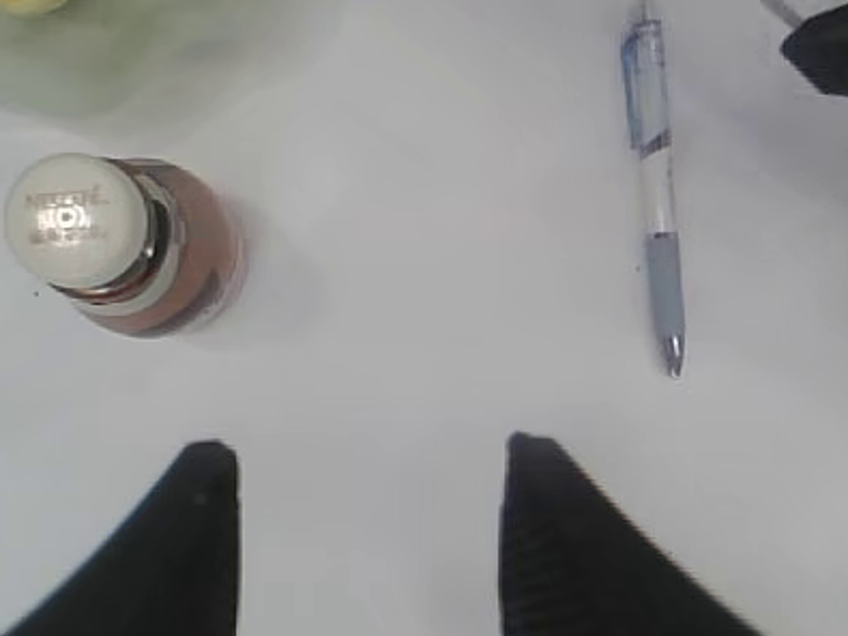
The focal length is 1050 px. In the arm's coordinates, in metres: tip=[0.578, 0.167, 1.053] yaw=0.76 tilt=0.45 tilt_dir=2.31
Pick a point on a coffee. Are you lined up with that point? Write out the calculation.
Coffee: pixel (123, 248)
Where the gripper would land: (349, 379)
Error right in the image ≈ -0.055 m
Error up in the image ≈ 0.040 m
Image right, in the arm's axes = (cos(yaw), sin(yaw)) = (cos(0.76), sin(0.76)) = (0.725, 0.689)
Image up, in the arm's axes = (-sin(yaw), cos(yaw)) = (-0.689, 0.725)
Move = error right · image right + error up · image up = -0.055 · (0.725, 0.689) + 0.040 · (-0.689, 0.725) = (-0.067, -0.009) m
Target = tip + move = (0.578, 0.167) + (-0.067, -0.009) = (0.511, 0.158) m
Distance to move = √((-0.067)² + (-0.009)²) = 0.068 m
Lined up (within 0.02 m)? 0.068 ≥ 0.02, so no
